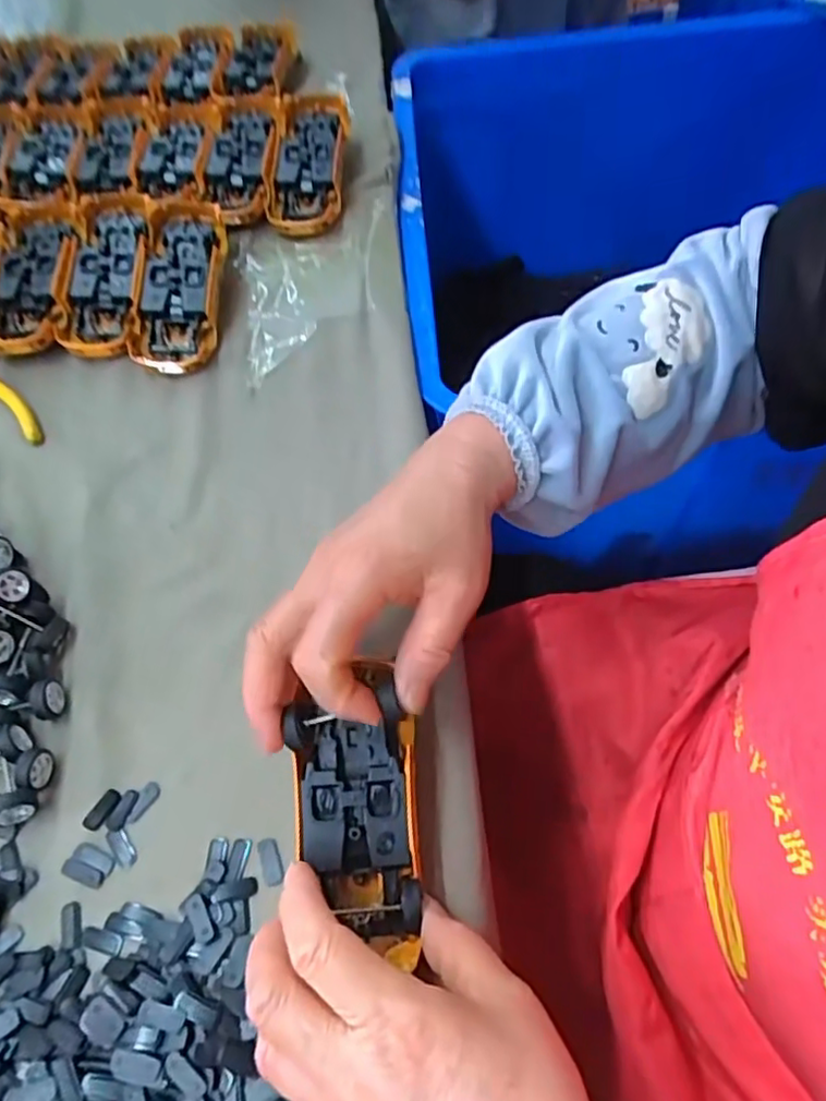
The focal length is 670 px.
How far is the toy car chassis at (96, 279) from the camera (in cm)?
48.4
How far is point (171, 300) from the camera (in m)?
0.46
